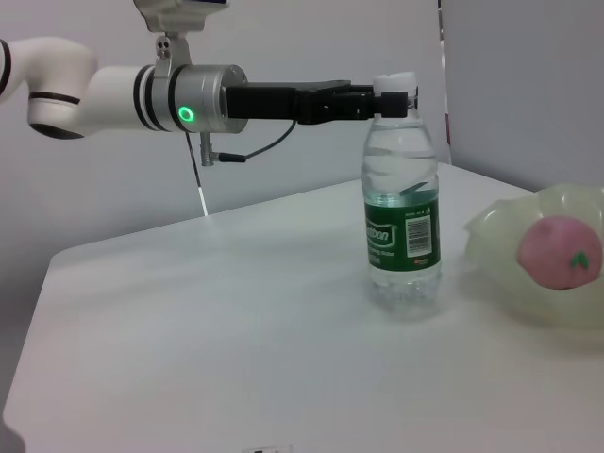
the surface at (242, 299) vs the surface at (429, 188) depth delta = 119 millimetres
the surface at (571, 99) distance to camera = 635 millimetres
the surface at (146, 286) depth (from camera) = 629 millimetres
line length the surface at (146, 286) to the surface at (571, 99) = 510 millimetres
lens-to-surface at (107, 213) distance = 822 millimetres
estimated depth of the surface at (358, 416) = 372 millimetres
